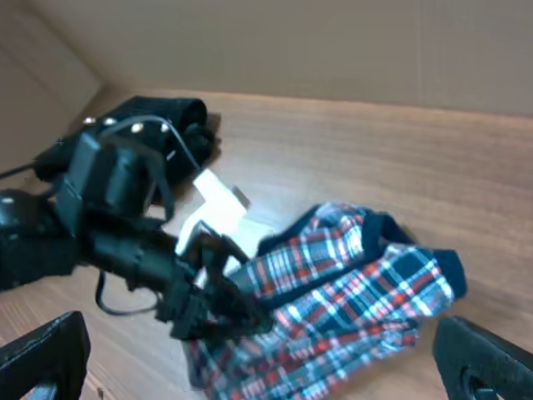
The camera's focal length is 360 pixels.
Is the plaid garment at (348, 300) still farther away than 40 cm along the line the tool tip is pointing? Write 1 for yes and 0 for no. 0
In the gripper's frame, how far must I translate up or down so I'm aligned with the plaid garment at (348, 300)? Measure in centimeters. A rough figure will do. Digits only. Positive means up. -15
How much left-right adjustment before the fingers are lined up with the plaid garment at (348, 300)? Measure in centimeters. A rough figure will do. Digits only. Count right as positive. 7
